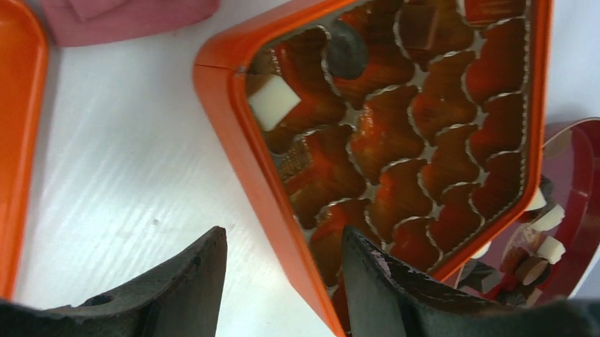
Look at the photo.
(1) Should the camera swing left or right to carry the orange gridded box at (399,156) away from the centre of the view?
Solution: Left
(2) Compared with panning left, does panning the camera right carry more or less chance of the pink cloth at (88,21) blocking the middle of the view?
Solution: Less
